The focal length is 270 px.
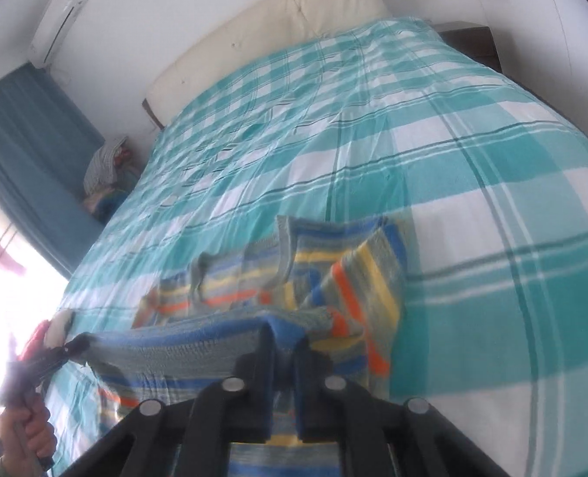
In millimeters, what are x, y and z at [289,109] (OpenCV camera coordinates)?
(-9, -417, 792)

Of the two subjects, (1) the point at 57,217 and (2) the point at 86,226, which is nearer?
(1) the point at 57,217

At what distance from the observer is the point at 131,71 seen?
1477 millimetres

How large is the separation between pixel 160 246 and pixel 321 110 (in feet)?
1.606

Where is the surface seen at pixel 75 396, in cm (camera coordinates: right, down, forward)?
(-45.4, 31.7, 34.1)

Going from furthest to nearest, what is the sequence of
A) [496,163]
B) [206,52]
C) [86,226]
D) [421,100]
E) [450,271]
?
1. [86,226]
2. [206,52]
3. [421,100]
4. [496,163]
5. [450,271]

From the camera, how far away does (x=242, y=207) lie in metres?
0.418

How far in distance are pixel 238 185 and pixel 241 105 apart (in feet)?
2.827

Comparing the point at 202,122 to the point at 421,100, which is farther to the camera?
the point at 202,122

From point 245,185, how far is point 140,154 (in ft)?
7.327

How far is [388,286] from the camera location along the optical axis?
0.639ft

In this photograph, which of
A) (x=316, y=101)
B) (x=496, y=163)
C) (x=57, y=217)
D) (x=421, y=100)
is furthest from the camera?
(x=57, y=217)

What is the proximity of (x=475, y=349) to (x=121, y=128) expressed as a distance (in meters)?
2.685

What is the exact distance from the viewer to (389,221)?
239 millimetres

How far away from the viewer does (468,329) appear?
0.148m

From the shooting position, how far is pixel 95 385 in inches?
13.10

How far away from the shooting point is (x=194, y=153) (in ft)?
3.537

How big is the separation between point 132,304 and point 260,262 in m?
0.311

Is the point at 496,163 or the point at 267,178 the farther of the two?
the point at 267,178

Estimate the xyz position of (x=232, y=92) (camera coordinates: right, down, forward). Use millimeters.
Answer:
(-312, -783, 1244)

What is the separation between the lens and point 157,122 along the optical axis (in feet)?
5.667

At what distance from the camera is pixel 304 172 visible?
386 mm

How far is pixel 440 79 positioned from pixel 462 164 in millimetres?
324
